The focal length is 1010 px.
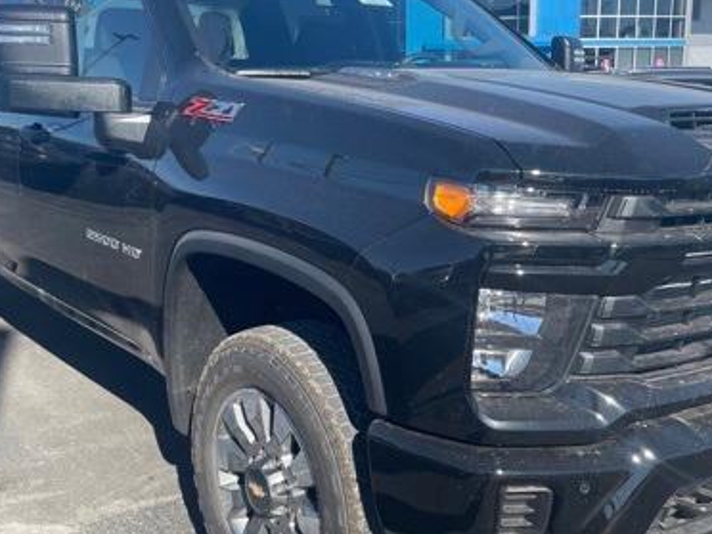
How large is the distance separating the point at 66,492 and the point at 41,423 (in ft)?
2.63

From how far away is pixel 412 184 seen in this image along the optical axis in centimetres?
238

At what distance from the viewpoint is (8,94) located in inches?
128

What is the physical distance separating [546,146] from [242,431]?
1266 millimetres

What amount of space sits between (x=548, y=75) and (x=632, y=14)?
4813 cm

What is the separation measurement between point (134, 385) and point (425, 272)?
10.6ft

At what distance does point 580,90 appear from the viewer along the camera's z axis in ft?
9.94

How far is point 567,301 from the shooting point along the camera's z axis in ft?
7.44

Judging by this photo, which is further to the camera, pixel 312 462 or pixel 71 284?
pixel 71 284

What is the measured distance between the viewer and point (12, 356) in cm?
562

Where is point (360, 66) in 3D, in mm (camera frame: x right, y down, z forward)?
(18, -713, 3597)

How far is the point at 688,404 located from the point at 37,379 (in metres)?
3.75

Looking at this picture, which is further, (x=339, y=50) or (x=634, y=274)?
(x=339, y=50)

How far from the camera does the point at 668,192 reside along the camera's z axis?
91.2 inches

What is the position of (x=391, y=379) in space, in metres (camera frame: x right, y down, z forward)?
(0.08, 0.27, 2.38)

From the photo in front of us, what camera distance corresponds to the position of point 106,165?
349 centimetres

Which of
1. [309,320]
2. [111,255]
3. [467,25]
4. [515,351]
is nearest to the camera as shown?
[515,351]

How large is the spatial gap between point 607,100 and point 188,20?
1.49 meters

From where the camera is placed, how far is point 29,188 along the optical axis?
411 cm

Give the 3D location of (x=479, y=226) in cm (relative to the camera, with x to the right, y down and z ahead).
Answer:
(28, -9, 226)

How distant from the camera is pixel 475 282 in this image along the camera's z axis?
2219 mm

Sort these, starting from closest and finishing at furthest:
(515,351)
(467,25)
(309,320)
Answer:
(515,351) → (309,320) → (467,25)

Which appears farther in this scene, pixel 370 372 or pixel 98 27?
pixel 98 27
